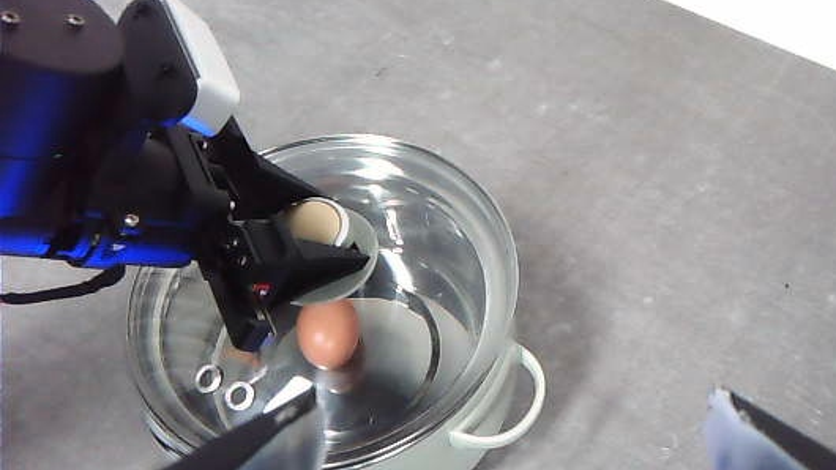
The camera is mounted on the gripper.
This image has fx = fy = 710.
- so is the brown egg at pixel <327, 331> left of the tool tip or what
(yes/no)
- yes
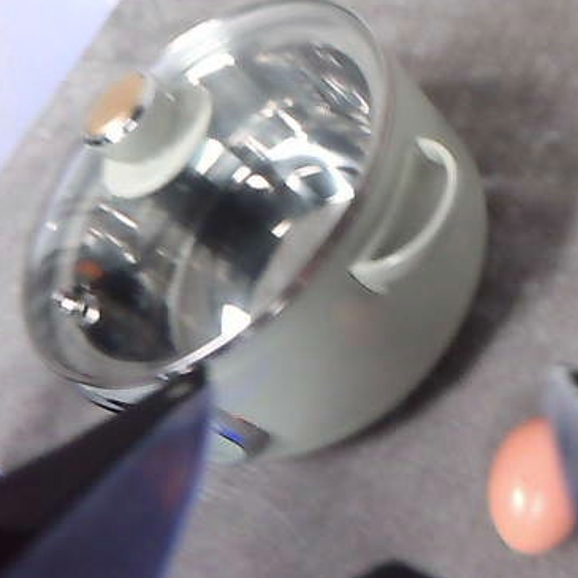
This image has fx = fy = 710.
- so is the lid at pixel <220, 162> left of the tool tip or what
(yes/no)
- yes
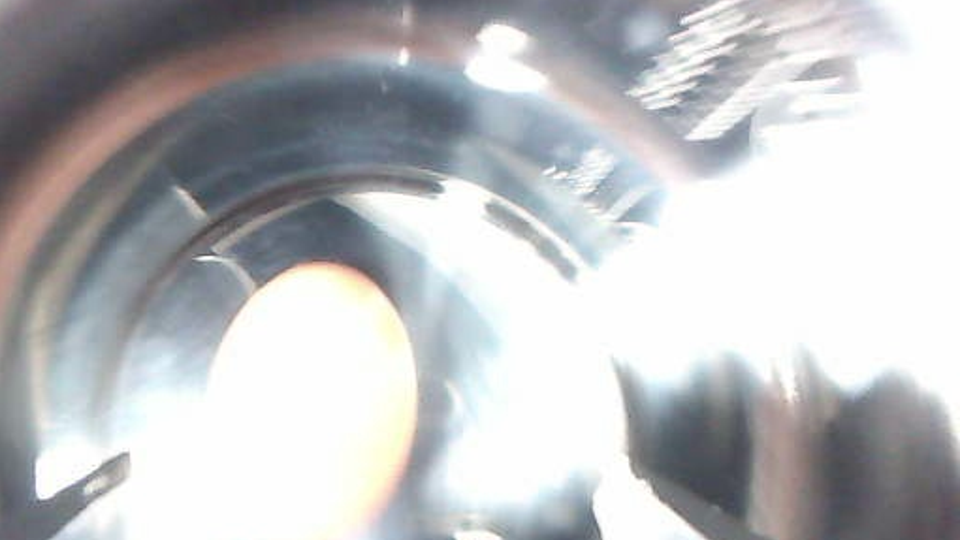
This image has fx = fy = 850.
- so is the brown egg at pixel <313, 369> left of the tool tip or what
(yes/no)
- yes
